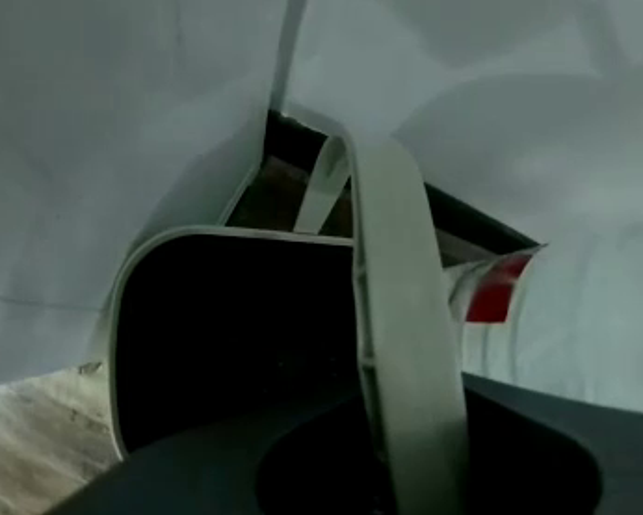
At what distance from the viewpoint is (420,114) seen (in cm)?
24.1

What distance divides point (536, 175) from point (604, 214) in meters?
0.13

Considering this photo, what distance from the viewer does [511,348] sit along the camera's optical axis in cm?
18.7

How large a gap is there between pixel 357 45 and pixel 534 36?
0.14 metres

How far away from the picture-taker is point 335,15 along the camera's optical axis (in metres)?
0.18

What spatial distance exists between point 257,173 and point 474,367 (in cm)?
35.7

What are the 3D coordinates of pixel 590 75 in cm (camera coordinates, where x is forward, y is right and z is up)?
(12.0, 19.3, 14.1)

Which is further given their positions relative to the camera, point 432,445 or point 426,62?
point 426,62

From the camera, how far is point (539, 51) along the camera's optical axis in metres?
0.13

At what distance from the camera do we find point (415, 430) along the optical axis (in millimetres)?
70

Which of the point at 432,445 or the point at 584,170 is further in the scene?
the point at 584,170

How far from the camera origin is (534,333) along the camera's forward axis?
17.1 centimetres

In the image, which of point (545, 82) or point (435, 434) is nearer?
point (435, 434)

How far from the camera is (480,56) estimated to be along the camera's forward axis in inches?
6.27

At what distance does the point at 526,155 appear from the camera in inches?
8.85

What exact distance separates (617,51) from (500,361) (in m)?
0.27

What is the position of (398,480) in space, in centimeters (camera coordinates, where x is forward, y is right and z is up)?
(6.9, 1.8, -6.5)

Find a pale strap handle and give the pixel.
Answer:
(396, 309)
